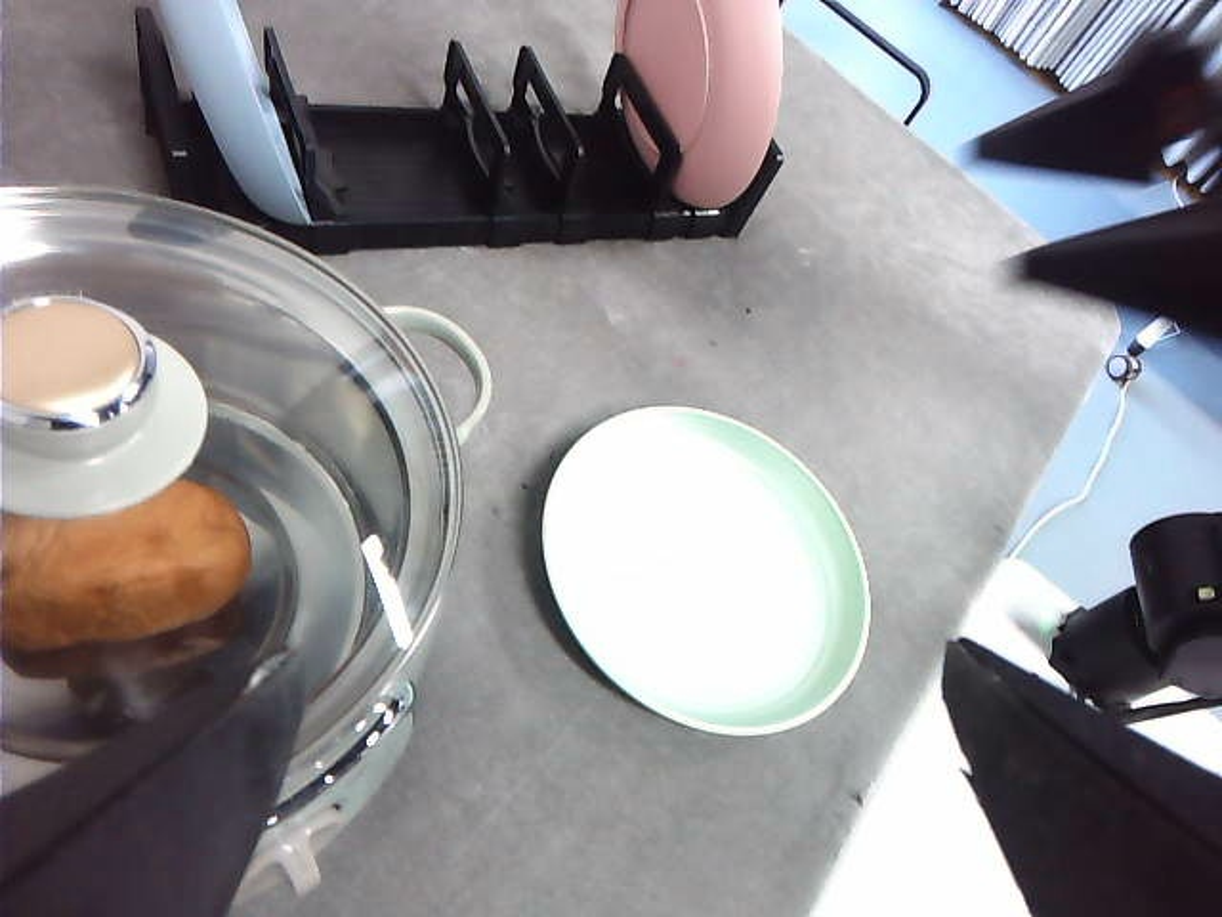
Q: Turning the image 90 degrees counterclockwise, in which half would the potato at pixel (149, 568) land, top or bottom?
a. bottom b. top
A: a
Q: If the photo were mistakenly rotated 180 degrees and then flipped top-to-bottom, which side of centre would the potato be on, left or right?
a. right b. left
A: a
